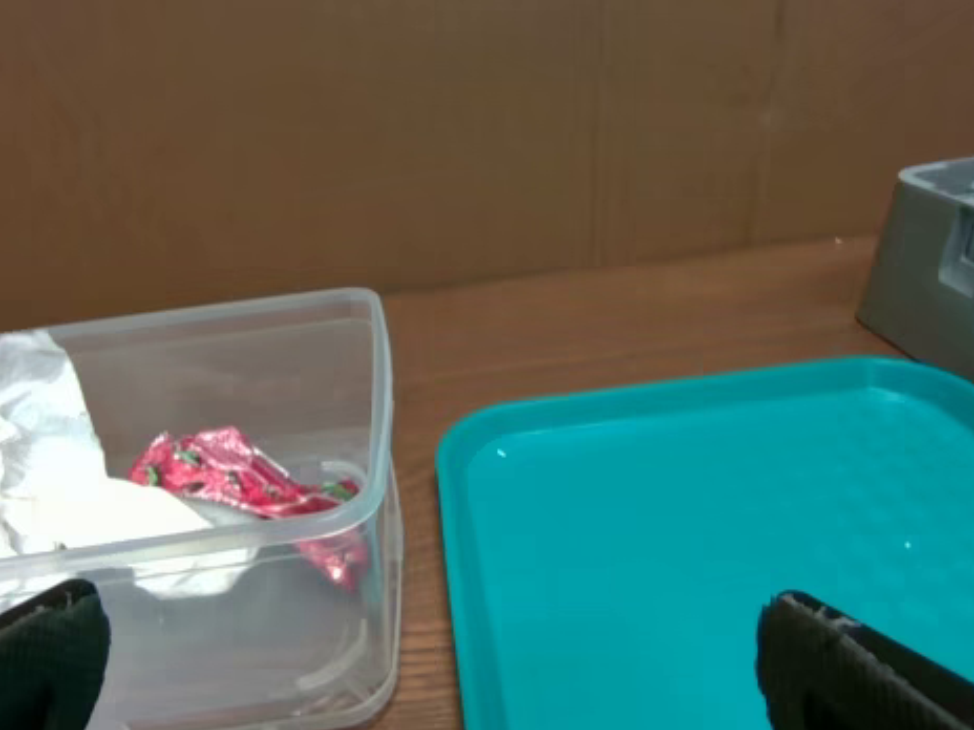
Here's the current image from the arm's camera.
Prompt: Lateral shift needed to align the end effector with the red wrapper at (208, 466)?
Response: About 4.6 inches to the left.

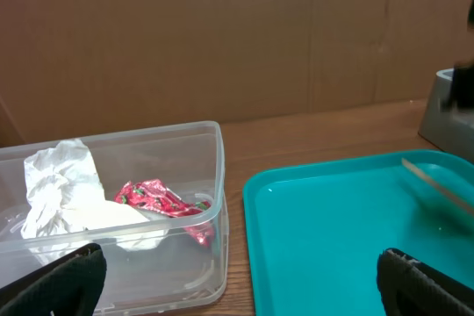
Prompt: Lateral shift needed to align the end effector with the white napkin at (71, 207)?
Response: About 7.6 inches to the left.

